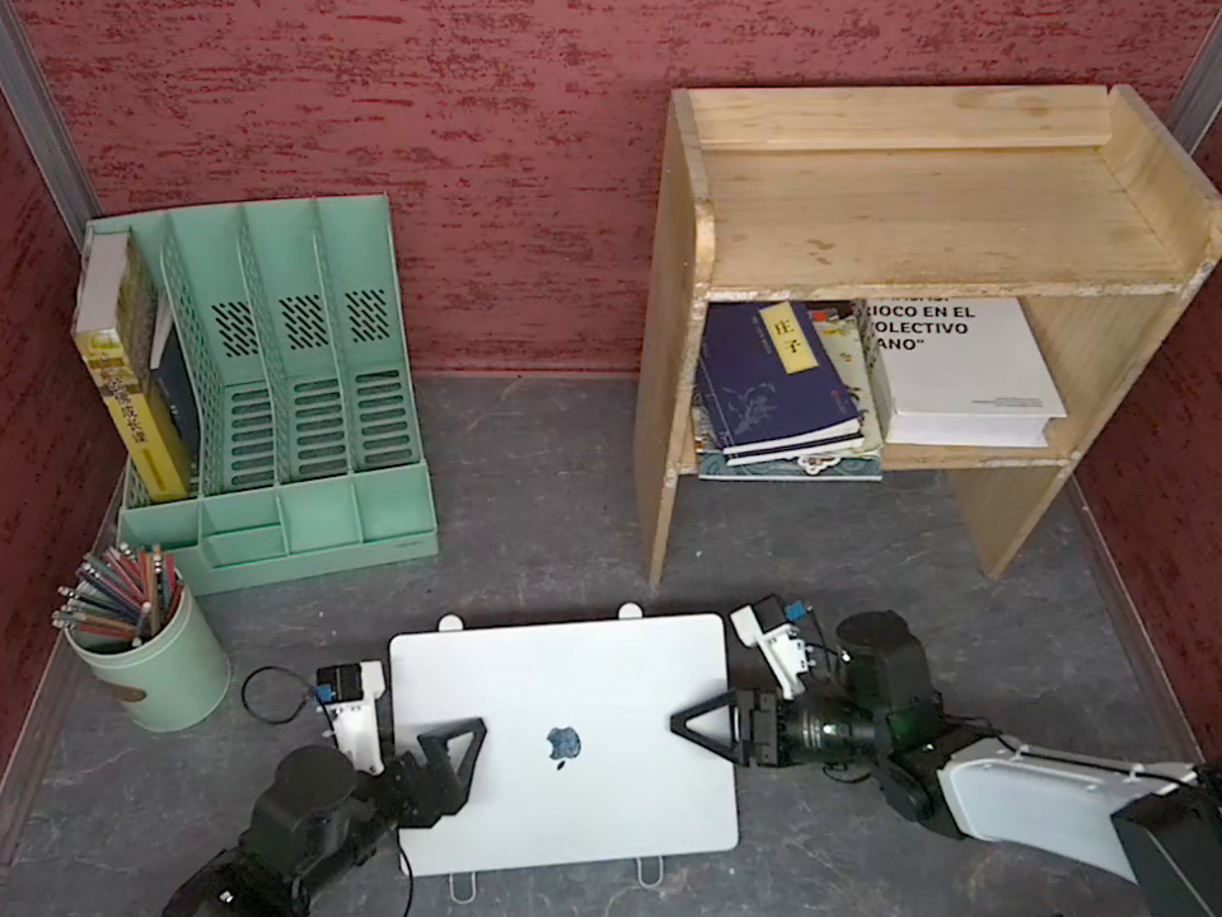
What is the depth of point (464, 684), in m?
0.839
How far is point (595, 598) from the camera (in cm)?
102.1
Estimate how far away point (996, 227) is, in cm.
75.2
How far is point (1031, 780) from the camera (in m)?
0.582
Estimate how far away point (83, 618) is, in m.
0.828
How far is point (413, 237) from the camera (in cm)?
108.8
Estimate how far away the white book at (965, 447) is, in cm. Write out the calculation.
Physical size ≈ 15.1 cm
Endpoints: (886, 447), (1044, 447)
Size in the image = 1044 - 886 = 158 px
Focal length ≈ 920 px
Distance from the camera = focal length * physical size / size in the image = 920 * 15.1 / 158 = 87.9 cm
